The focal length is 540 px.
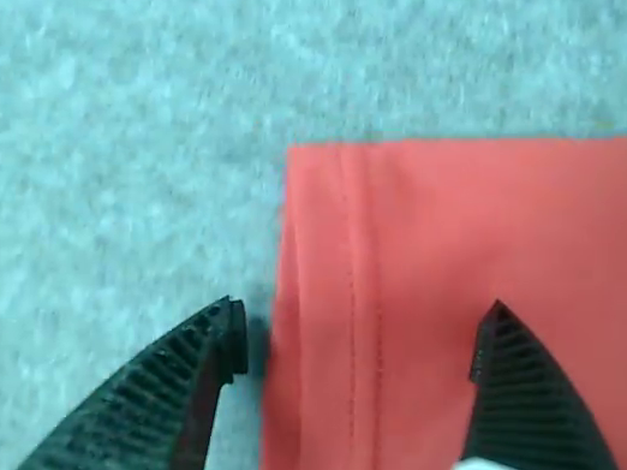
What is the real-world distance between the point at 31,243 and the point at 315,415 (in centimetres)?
9.3

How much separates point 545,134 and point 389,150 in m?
0.038

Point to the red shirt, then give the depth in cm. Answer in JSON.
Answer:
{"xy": [467, 268], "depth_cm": 13.0}

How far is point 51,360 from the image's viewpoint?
0.150 meters

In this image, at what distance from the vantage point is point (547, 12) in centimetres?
14.0

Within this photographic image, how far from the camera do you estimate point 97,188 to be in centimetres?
15.0

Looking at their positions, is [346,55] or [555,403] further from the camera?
[346,55]

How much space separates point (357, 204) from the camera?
0.132 metres

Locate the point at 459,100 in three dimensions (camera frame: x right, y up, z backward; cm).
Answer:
(3.7, 3.4, -14.1)

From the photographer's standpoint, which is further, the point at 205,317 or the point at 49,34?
the point at 49,34

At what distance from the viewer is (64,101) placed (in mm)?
151

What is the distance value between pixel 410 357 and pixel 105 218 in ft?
0.294

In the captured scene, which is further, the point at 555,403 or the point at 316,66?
the point at 316,66

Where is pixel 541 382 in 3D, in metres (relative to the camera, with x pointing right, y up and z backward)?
(0.040, -0.026, -0.100)

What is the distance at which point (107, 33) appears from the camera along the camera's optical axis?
0.150m

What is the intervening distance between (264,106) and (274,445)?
0.087 metres

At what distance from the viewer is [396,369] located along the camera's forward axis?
0.128 m

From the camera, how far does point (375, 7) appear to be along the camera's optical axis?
0.144 meters
